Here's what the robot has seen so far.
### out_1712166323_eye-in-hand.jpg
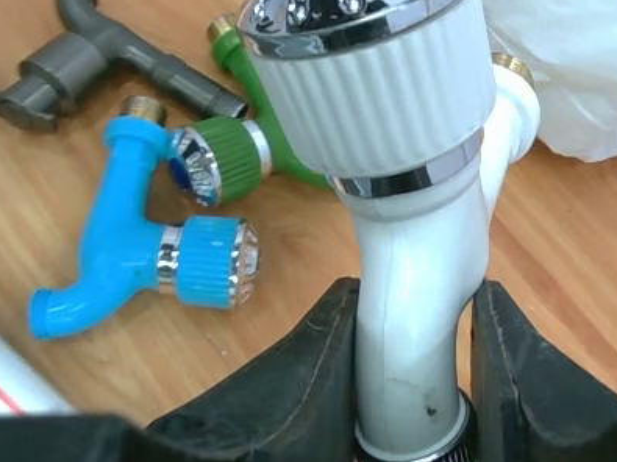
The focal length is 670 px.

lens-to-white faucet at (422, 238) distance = 11.2 cm.
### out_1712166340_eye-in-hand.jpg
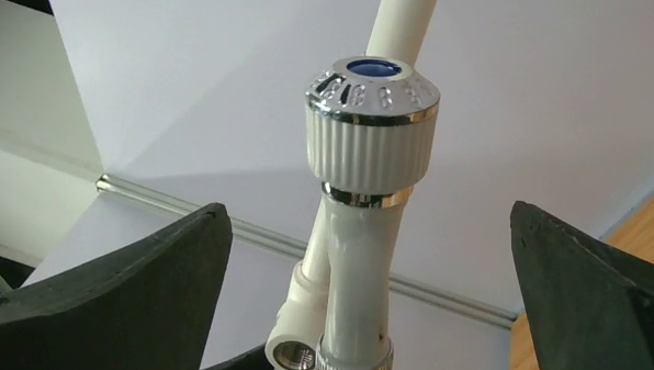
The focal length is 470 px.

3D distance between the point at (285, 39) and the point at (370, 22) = 12.8 cm.
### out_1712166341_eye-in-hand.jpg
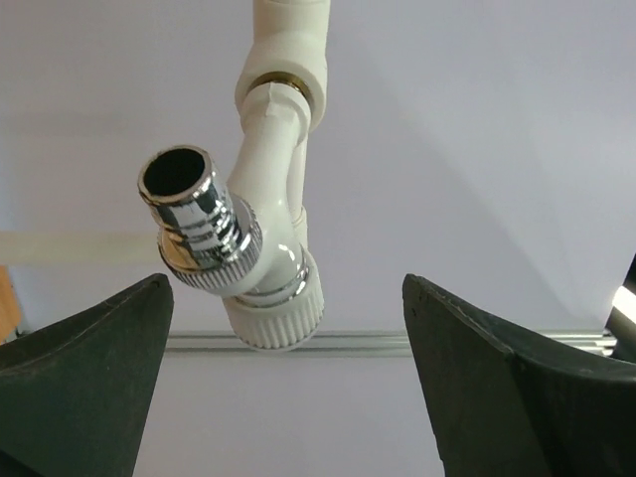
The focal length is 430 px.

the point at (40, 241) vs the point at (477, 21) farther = The point at (477, 21).
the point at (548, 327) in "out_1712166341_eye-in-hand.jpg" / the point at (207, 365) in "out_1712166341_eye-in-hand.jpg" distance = 57.6 cm.
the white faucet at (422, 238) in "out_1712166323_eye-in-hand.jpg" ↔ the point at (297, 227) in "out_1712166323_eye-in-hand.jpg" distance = 21.3 cm.
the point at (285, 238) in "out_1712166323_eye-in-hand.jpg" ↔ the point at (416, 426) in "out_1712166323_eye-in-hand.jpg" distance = 20.7 cm.
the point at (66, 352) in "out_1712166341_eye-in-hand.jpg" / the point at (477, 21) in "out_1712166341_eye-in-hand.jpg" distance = 57.0 cm.
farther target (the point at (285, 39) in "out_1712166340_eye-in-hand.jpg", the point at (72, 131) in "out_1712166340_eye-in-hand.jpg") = The point at (72, 131) in "out_1712166340_eye-in-hand.jpg".
